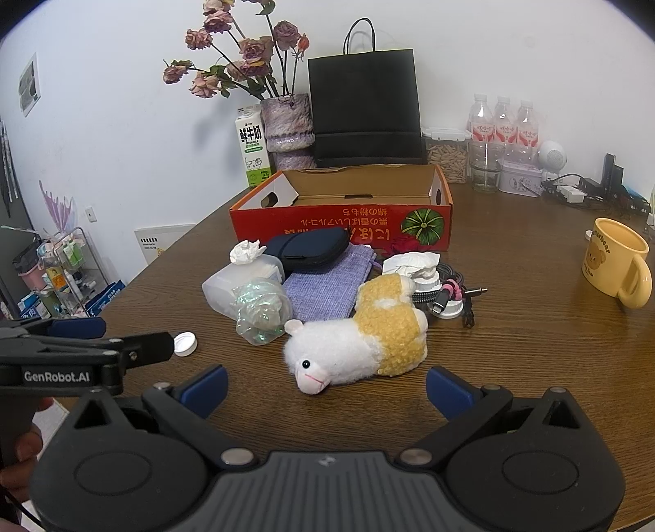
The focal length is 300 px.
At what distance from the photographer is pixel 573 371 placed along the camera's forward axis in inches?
8.61

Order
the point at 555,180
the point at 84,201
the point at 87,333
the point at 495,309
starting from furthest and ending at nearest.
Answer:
1. the point at 84,201
2. the point at 555,180
3. the point at 495,309
4. the point at 87,333

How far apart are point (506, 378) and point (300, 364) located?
0.18m

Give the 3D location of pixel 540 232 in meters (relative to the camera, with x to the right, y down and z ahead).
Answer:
(0.372, -0.111, 0.431)

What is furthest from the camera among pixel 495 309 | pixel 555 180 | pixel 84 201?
pixel 84 201

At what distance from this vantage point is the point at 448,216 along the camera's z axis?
374 millimetres

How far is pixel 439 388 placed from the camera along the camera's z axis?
0.384 feet

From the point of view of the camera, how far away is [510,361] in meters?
0.25

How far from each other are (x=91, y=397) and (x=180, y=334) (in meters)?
0.28

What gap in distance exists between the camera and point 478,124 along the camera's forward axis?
58.5 centimetres

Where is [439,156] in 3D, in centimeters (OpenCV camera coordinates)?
(25.7, -32.4, 62.2)

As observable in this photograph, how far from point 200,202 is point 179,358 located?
2.945 feet

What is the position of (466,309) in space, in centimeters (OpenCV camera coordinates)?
(14.3, 1.5, 29.5)

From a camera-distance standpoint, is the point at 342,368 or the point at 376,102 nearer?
the point at 342,368

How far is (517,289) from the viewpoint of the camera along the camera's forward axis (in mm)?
324

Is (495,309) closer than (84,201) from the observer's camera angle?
Yes

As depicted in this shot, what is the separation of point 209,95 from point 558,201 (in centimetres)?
86.5

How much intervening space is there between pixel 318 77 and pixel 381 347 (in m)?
0.66

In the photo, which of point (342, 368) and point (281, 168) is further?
point (281, 168)

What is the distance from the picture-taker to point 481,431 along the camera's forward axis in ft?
0.22

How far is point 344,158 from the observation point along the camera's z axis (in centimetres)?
69.1

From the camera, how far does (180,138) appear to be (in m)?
0.89
